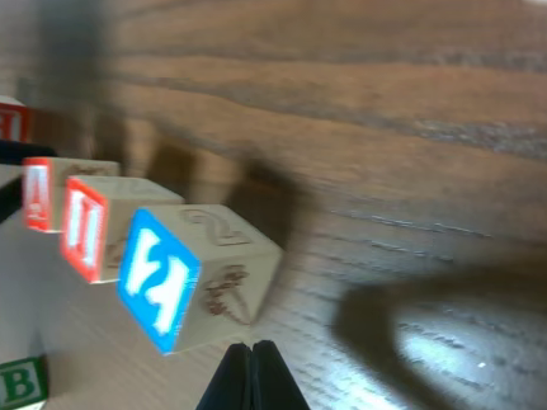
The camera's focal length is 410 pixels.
gripper aperture needed for the block @ <201, 258>? [cm] Round it. 4 centimetres
what is distance of the block @ <201, 258> to the camera
[cm] Round it. 9 centimetres
